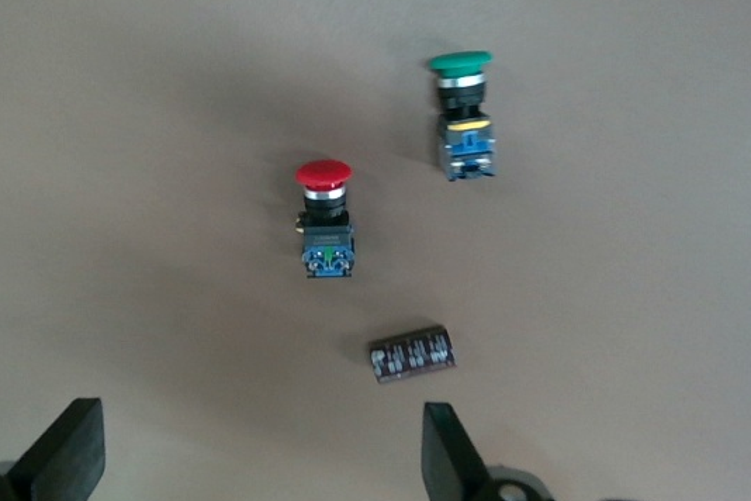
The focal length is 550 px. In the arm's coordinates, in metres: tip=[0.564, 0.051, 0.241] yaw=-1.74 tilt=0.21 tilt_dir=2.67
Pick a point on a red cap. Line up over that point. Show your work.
Red cap: at (321, 176)
Spot straight below the gripper: (305, 203)
Offset right in the image ≈ 0.011 m
Offset up in the image ≈ 0.020 m
Image right, in the arm's axes = (cos(yaw), sin(yaw)) = (cos(-1.74), sin(-1.74)) = (-0.168, -0.986)
Image up, in the arm's axes = (-sin(yaw), cos(yaw)) = (0.986, -0.168)
Move = offset right * image right + offset up * image up = 0.011 * (-0.168, -0.986) + 0.020 * (0.986, -0.168) = (0.018, -0.014) m
Target = tip + move = (0.564, 0.051) + (0.018, -0.014) = (0.582, 0.037) m
Distance to move = sqrt(0.018^2 + (-0.014)^2) = 0.023 m
Lined up before moving (within 0.02 m)? 0.023 >= 0.02, so no
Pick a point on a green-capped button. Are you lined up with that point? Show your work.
Green-capped button: at (452, 66)
Spot straight below the gripper: (305, 203)
Offset right in the image ≈ 0.091 m
Offset up in the image ≈ 0.091 m
Image right, in the arm's axes = (cos(yaw), sin(yaw)) = (cos(-1.74), sin(-1.74)) = (-0.168, -0.986)
Image up, in the arm's axes = (-sin(yaw), cos(yaw)) = (0.986, -0.168)
Move = offset right * image right + offset up * image up = 0.091 * (-0.168, -0.986) + 0.091 * (0.986, -0.168) = (0.074, -0.105) m
Target = tip + move = (0.564, 0.051) + (0.074, -0.105) = (0.638, -0.054) m
Distance to move = sqrt(0.074^2 + (-0.105)^2) = 0.128 m
Lined up (within 0.02 m)? 0.128 >= 0.02, so no
